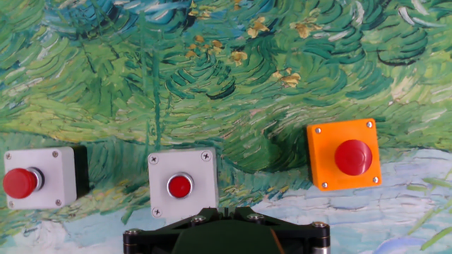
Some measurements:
Input: How wide do my fingers need to spread to hold the red cap located at (19,180)?
Output: approx. 3.5cm
Input: Depth reading at the red cap located at (19,180)?
Output: approx. 35.6cm
